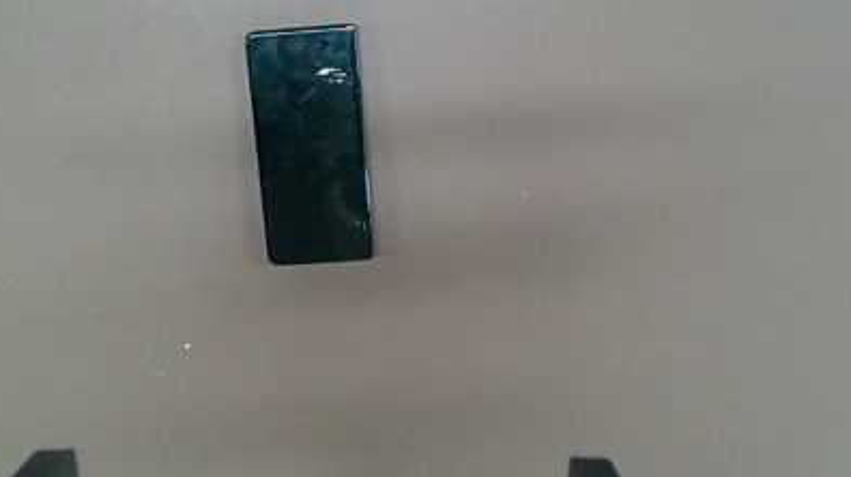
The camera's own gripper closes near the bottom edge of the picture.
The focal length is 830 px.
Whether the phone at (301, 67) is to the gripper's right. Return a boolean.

false

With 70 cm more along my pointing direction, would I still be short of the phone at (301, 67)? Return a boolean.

false

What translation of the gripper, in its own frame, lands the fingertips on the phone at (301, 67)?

4.0 cm left, 8.4 cm up, 39.1 cm forward

